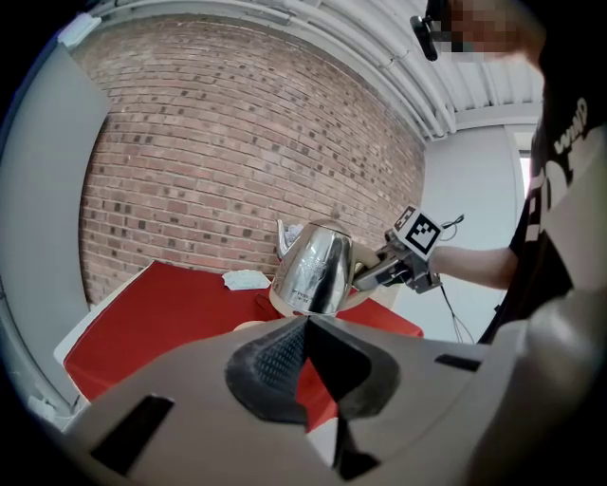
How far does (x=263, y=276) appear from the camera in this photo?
67.1 centimetres

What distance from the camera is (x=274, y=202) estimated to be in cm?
73.6

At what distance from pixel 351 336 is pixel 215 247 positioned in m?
0.75

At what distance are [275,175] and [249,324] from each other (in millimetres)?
688

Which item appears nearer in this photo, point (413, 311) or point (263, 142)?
point (263, 142)

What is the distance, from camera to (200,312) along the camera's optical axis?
1.185 feet

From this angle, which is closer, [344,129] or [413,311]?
[344,129]

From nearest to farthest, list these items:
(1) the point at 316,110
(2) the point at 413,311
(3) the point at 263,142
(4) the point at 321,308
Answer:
(4) the point at 321,308
(3) the point at 263,142
(1) the point at 316,110
(2) the point at 413,311

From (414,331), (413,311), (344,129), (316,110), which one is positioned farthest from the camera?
(413,311)

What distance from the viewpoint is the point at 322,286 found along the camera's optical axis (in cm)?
24.4

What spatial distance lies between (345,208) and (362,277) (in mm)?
763

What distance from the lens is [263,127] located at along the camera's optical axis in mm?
624

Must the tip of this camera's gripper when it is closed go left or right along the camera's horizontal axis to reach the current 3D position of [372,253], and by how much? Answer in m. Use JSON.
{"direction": "right", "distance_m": 0.130}

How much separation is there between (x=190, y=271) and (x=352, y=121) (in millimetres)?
1411

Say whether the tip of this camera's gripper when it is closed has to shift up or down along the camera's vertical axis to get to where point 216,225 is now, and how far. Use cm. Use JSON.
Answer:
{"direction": "up", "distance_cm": 14.0}

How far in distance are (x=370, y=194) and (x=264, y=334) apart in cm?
117.5

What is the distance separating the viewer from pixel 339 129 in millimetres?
810

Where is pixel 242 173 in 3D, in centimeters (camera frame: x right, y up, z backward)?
(-30.9, 34.8, -63.7)

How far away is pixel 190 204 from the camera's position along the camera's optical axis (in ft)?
1.84

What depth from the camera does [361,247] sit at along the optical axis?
27.7cm

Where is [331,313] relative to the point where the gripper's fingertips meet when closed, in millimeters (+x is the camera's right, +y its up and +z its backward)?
(43, -80, -140)

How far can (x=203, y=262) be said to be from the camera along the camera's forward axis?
634 mm

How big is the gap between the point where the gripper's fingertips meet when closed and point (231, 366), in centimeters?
7.7

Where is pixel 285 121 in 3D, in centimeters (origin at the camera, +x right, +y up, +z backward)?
(-10.5, 69.4, -66.2)

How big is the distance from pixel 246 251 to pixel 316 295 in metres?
0.58

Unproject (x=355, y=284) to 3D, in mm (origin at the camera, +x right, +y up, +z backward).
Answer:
(103, -84, -274)

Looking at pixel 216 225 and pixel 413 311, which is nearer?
pixel 216 225
